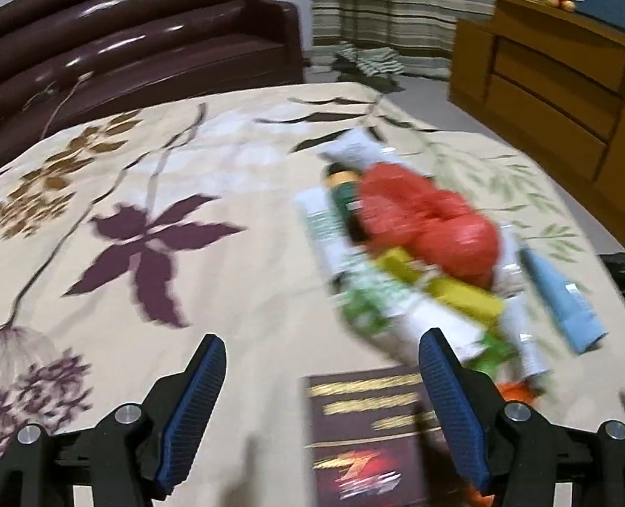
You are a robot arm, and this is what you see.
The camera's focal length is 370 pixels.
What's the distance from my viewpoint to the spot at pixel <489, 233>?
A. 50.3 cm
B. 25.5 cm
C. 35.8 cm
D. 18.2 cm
D

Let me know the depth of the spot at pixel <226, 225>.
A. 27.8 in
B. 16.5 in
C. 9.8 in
C

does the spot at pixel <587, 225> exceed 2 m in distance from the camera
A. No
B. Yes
A

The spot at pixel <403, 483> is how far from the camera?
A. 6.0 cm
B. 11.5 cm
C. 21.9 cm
B

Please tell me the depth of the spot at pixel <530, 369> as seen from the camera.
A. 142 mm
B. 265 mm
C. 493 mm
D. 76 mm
A

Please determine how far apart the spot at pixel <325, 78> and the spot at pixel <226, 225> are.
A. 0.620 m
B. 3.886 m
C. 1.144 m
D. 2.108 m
D

